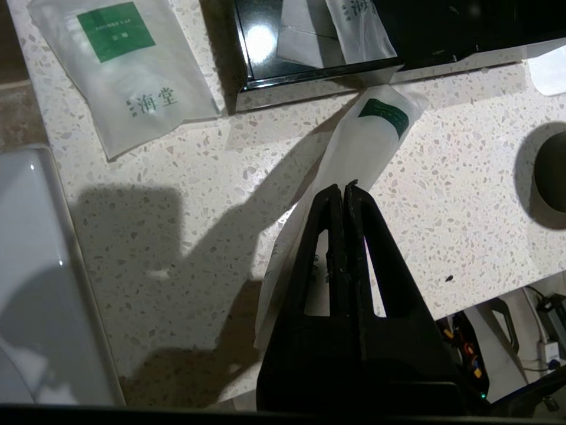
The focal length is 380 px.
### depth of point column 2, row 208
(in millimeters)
423

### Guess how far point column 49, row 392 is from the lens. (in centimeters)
42.3

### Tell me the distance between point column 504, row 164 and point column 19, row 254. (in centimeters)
46.9

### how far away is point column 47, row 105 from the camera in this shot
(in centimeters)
21.7

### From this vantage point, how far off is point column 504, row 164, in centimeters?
26.5

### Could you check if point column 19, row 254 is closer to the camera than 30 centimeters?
No.

